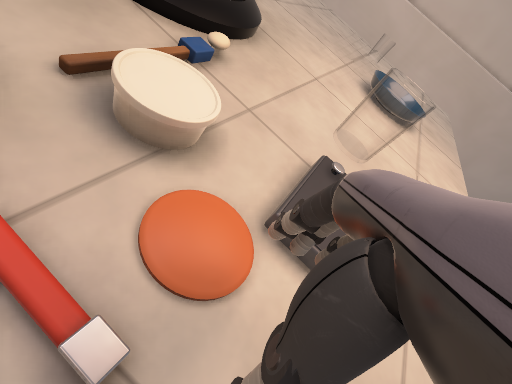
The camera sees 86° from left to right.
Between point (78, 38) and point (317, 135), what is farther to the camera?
point (317, 135)

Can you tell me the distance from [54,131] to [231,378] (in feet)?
0.835

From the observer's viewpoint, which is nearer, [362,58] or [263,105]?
[263,105]

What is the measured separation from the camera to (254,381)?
0.097m

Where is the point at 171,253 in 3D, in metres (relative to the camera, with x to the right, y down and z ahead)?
(-0.070, 0.051, 0.225)

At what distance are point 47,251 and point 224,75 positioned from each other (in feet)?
1.235

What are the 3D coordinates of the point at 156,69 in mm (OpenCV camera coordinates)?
(-107, -132, 294)

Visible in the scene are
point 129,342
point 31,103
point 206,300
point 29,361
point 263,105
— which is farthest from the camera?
point 263,105

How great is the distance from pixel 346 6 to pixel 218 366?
2053 mm

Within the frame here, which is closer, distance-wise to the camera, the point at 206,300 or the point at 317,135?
the point at 206,300

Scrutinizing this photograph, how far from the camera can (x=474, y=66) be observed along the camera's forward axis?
60.69 inches

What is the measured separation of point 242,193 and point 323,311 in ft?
0.825

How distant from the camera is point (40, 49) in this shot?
0.954 feet

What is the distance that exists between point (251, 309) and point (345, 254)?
18.9 centimetres

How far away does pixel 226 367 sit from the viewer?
0.672 feet

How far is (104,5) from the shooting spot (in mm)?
401

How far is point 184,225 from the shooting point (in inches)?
9.70

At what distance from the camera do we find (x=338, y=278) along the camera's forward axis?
0.242 ft

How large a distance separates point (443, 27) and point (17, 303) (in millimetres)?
2083

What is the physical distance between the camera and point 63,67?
0.283 metres

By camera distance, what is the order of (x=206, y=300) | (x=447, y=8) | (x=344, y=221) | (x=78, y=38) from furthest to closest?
(x=447, y=8)
(x=78, y=38)
(x=206, y=300)
(x=344, y=221)

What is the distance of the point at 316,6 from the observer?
1365mm

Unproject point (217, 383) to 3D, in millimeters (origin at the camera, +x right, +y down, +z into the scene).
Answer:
(-28, 137, 196)
